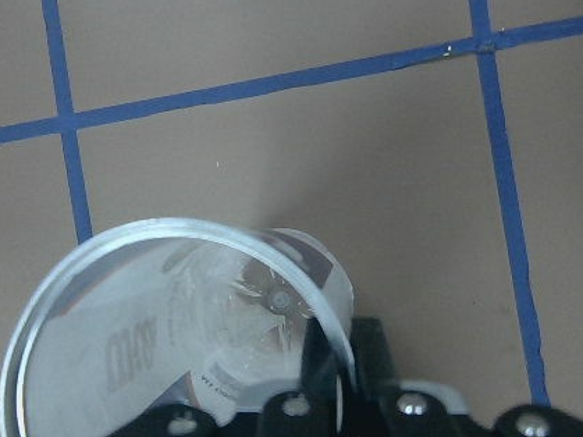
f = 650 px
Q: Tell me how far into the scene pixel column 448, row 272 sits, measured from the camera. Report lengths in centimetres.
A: about 35.3 centimetres
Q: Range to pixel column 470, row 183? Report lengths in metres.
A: about 0.352 metres
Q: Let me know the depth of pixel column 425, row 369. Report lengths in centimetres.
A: about 35.4 centimetres
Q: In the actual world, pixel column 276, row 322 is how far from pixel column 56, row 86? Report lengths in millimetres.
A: about 204 millimetres
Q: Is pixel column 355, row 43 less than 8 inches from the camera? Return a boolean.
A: false
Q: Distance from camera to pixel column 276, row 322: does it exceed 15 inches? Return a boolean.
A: false
